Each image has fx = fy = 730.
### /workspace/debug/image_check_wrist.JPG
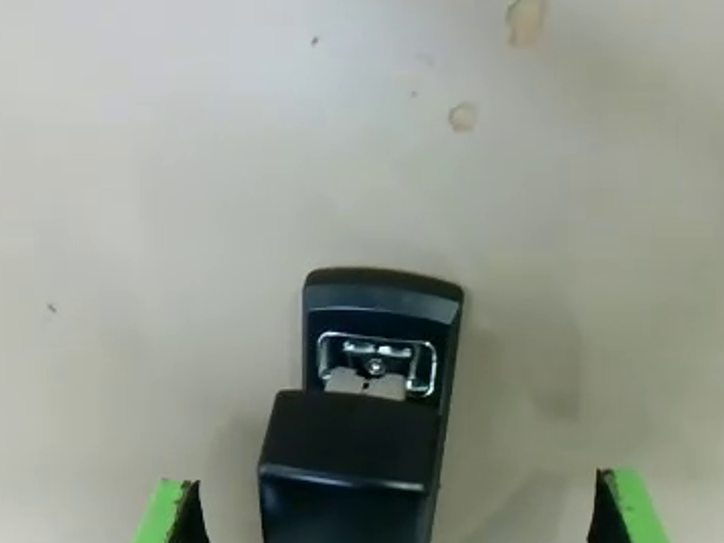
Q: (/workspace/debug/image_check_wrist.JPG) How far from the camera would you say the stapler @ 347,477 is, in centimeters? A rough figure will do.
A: 11
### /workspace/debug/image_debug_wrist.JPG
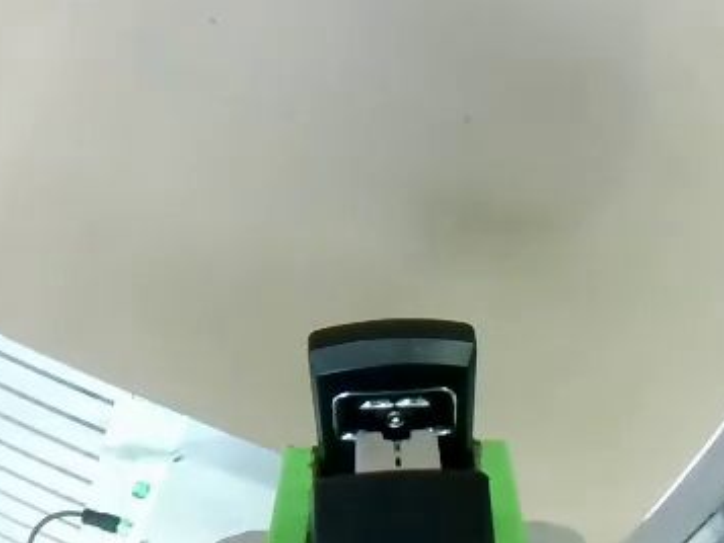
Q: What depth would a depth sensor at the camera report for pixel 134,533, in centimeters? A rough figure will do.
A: 46
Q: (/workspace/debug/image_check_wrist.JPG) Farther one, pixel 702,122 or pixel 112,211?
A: pixel 112,211
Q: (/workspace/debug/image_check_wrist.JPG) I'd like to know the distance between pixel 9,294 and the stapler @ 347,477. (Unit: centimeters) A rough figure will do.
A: 11
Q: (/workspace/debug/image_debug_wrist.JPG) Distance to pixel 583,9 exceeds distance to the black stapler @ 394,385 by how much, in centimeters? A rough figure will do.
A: 11
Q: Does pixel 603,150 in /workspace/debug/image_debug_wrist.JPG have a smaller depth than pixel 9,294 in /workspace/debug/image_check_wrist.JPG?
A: No.
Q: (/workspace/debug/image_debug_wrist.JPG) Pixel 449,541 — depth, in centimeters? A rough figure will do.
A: 11
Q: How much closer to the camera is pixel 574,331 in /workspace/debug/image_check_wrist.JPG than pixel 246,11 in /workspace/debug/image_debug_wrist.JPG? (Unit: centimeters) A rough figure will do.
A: 11
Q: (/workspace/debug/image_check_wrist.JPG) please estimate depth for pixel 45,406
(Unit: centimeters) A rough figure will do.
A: 18
